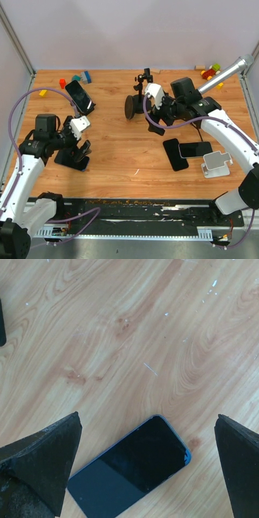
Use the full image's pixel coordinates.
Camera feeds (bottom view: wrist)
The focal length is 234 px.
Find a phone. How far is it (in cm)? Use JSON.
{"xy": [130, 475], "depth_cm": 27.9}
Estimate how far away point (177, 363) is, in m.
0.29
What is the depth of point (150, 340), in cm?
29.1
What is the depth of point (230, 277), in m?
0.29
